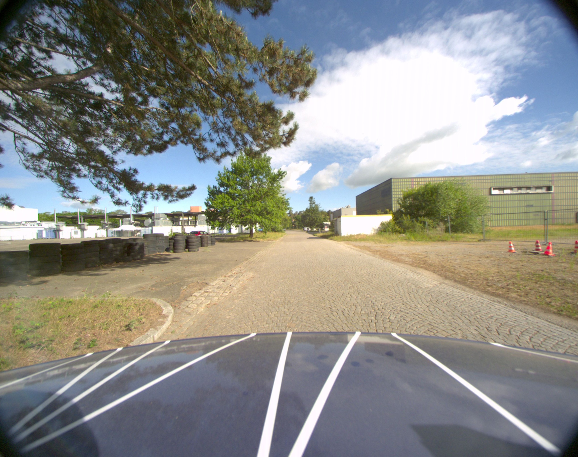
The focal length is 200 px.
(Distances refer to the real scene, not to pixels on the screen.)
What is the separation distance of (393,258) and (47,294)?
1195 centimetres

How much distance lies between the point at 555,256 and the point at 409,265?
5648 mm

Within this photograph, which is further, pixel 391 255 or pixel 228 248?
pixel 228 248

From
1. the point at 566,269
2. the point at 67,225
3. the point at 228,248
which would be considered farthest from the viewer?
the point at 67,225

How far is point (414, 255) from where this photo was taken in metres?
9.95

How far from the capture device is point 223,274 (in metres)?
7.26

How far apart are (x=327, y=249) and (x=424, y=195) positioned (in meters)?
17.9

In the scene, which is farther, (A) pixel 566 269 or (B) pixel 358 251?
(B) pixel 358 251

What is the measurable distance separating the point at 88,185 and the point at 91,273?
480 centimetres

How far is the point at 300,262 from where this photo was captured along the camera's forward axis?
9.53 metres

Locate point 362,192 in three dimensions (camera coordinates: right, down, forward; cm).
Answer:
(1975, -1032, 5511)

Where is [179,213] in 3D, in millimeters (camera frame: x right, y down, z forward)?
(-35377, -5476, 65016)

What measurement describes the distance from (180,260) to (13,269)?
17.3 ft

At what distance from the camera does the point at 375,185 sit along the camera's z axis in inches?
1810

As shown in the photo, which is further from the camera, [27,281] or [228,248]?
[228,248]

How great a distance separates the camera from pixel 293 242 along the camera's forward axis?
2238 centimetres

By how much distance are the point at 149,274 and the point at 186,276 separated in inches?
66.8

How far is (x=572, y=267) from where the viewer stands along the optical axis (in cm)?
638

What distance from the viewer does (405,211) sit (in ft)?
94.7

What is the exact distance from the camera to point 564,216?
123 ft

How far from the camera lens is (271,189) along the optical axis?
24904mm

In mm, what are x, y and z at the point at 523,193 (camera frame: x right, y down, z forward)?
(43304, -6883, 37710)

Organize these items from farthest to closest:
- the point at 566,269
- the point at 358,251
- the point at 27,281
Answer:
the point at 358,251
the point at 27,281
the point at 566,269
